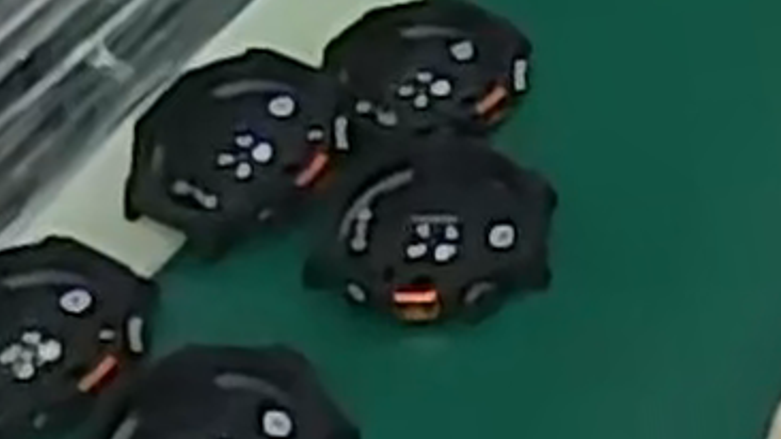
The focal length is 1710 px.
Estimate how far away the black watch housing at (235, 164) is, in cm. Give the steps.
Opposite edges: (131, 148), (345, 148)
Actual span ≈ 5.0 cm
Span in the image = 345 − 131 = 214 px
Depth = focal length × actual span / span in the image = 1710 × 5.0 / 214 = 40.0 cm
